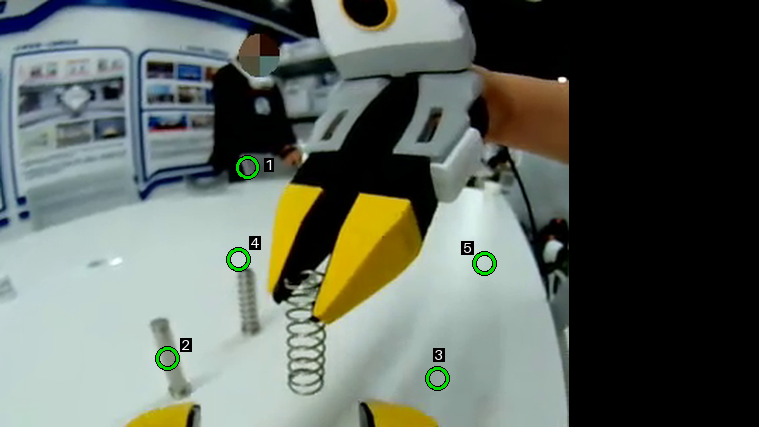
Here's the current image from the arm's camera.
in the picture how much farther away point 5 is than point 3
~8.2 inches.

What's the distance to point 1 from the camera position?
~57.9 inches.

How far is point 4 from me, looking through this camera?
~16.2 inches.

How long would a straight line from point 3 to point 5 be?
~11.3 inches.

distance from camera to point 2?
~6.1 inches.

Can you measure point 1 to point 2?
~53.5 inches.

